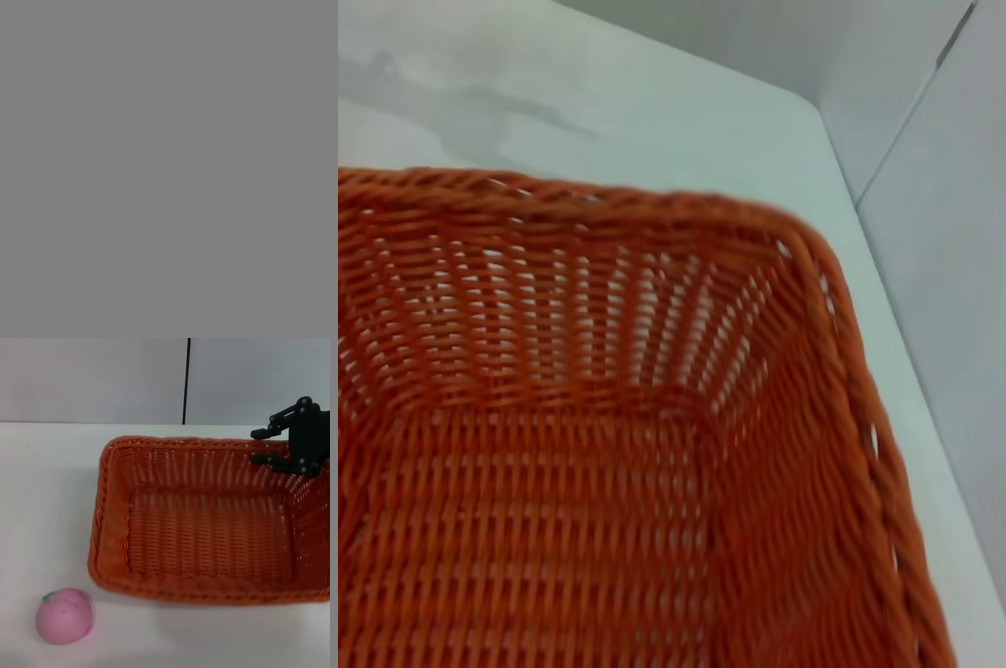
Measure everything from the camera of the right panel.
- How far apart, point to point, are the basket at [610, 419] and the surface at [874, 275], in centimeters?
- ~28.2 centimeters
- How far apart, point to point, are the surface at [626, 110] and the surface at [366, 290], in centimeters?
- ~37.9 centimeters
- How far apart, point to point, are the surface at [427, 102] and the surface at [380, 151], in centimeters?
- ~7.4 centimeters
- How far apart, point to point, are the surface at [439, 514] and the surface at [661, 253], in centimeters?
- ~13.3 centimeters
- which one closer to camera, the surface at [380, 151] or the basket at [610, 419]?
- the basket at [610, 419]
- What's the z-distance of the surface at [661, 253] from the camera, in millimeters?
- ~334 millimeters
